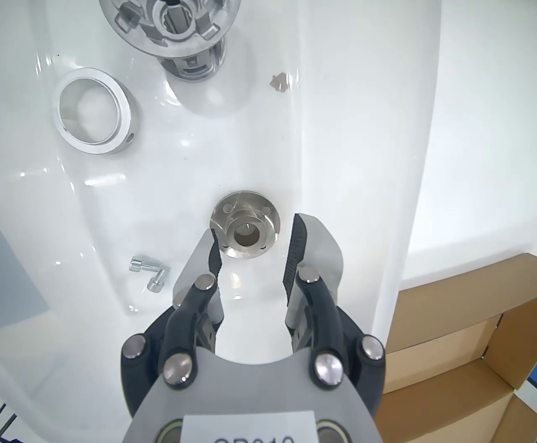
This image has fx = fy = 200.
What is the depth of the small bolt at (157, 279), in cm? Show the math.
Physical size ≈ 2.5 cm
Endpoints: (151, 291), (165, 266)
Size in pixels = √((165 − 151)² + (291 − 266)²) = 29 px
Distance = focal length × physical size ÷ size in pixels = 200 × 2.5 ÷ 29 = 17.2 cm
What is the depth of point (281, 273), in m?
0.184
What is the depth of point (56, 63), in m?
0.115
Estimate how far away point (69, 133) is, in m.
0.124
